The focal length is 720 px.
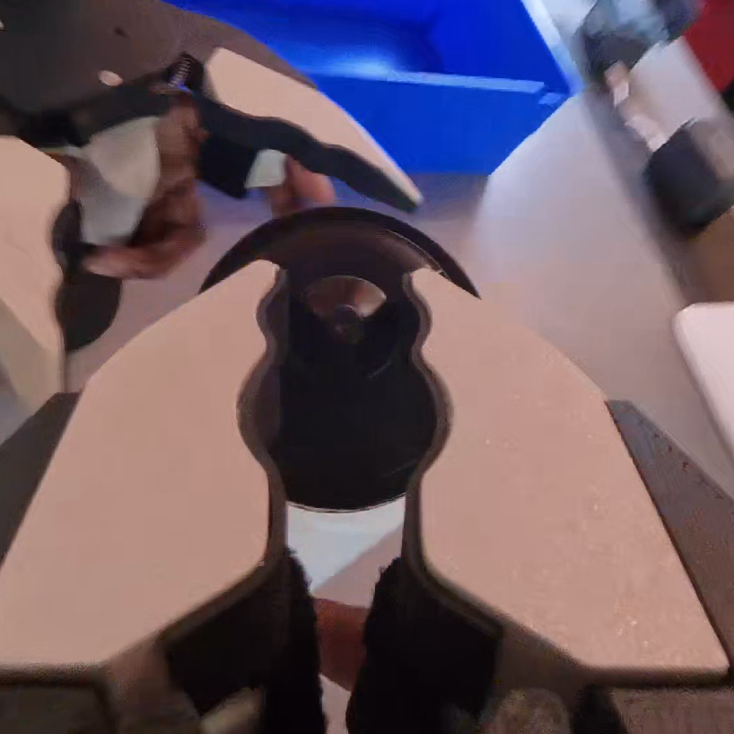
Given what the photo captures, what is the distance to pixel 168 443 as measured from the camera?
0.285 feet

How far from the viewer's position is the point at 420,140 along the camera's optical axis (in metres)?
0.514

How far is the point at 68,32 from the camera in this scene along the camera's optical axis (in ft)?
0.769

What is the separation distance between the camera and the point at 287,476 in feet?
0.475

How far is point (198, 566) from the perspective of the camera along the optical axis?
0.073 m

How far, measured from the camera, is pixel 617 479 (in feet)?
0.279

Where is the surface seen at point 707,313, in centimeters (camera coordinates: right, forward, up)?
(27.4, 59.2, 4.6)

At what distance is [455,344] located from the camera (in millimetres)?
106

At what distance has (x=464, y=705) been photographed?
77 millimetres

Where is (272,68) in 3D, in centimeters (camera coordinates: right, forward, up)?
(-3.6, 26.3, 11.3)

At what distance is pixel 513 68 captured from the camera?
1.828ft
